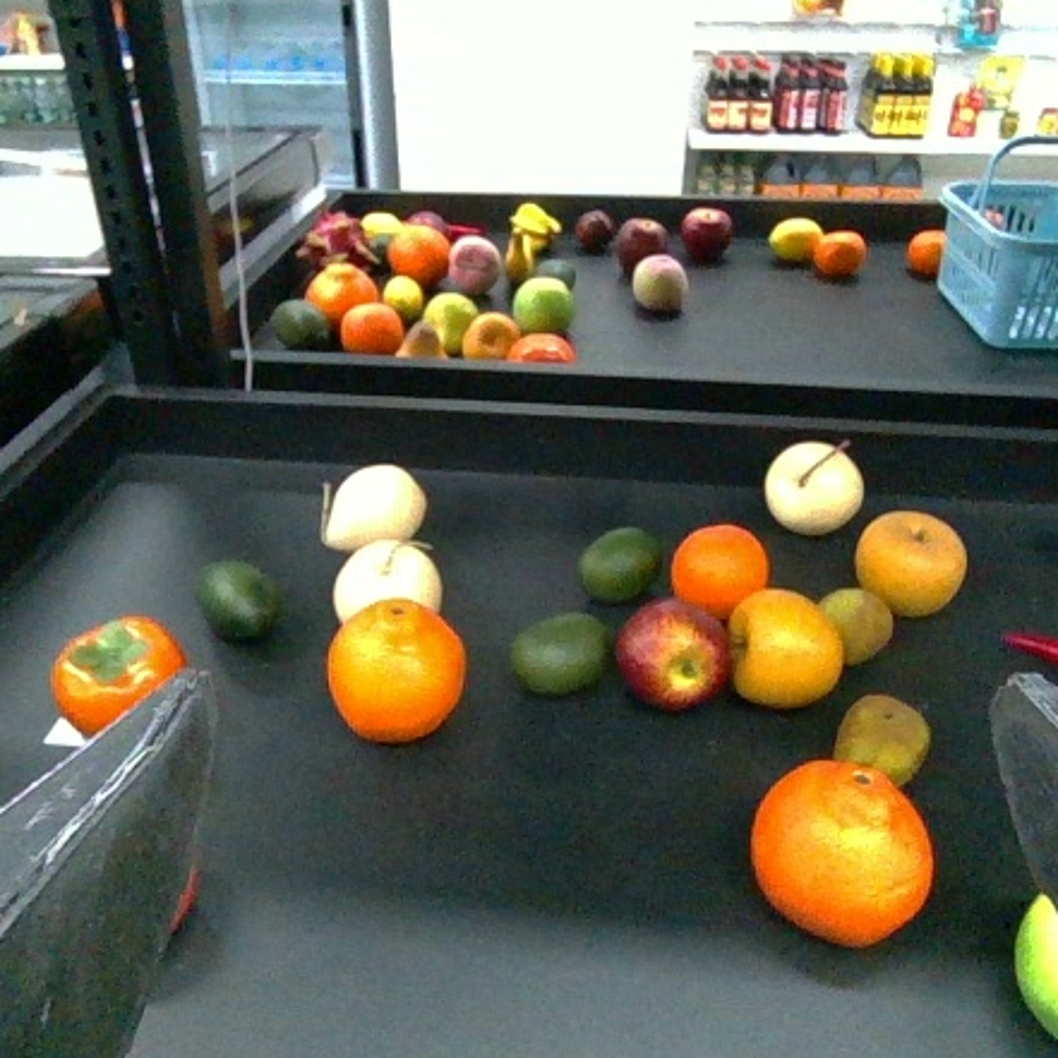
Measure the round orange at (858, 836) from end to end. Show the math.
Actual size: about 9.6 cm
Opposite edges: (780, 915), (903, 793)
Size in the image = sqrt((903 - 780)^2 + (915 - 793)^2) = 173 px
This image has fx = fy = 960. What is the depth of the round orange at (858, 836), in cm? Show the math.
Distance = focal length * actual size / size in the image = 960 * 9.6 / 173 = 53.3 cm
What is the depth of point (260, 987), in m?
0.52
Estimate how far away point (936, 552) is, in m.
0.78
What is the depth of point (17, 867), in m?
0.07
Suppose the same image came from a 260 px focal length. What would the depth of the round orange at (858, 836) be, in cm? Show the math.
Distance = focal length * actual size / size in the image = 260 * 9.6 / 173 = 14.4 cm
